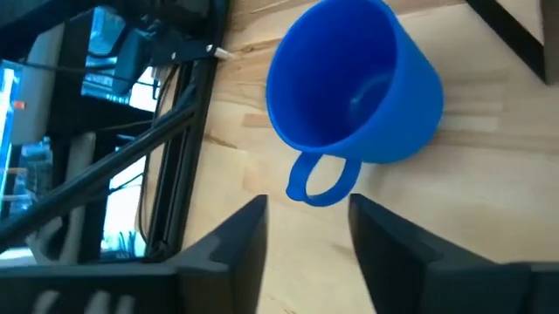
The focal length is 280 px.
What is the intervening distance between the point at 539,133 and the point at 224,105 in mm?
318

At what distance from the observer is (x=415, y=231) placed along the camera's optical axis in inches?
2.95

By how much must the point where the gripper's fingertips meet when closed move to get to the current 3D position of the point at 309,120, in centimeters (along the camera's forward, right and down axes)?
(8.8, 0.6, -4.4)

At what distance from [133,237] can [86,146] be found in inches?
9.79

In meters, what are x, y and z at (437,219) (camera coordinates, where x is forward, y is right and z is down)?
(0.191, 0.103, 0.042)

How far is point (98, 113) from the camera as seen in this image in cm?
62.0

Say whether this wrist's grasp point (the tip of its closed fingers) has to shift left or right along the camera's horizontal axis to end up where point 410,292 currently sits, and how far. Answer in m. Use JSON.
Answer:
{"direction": "right", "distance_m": 0.018}

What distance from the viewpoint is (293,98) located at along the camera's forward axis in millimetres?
190

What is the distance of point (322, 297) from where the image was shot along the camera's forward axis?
246mm

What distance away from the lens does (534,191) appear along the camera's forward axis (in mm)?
158

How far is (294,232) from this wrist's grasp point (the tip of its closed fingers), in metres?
0.17

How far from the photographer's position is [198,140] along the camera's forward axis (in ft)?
1.31

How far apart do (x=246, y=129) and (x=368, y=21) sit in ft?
0.68

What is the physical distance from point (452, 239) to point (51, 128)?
706mm

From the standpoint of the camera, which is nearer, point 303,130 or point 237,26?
point 303,130

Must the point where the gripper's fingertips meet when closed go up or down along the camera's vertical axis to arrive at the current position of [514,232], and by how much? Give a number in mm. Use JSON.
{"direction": "down", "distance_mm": 25}

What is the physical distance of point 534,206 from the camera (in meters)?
0.16

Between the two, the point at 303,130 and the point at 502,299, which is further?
the point at 303,130

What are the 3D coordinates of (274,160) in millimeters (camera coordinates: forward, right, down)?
(305, -12, 4)

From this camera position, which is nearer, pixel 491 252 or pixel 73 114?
pixel 491 252

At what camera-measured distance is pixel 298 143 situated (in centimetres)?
16.2

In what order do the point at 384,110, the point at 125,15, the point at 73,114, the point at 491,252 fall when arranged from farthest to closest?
the point at 73,114, the point at 125,15, the point at 491,252, the point at 384,110

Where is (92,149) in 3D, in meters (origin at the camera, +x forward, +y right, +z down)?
(0.606, -0.417, -0.017)

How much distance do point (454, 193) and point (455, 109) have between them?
0.06 m

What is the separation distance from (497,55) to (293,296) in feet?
0.82

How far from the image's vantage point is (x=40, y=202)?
11.43 inches

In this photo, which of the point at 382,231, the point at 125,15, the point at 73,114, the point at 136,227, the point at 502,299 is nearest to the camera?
the point at 502,299
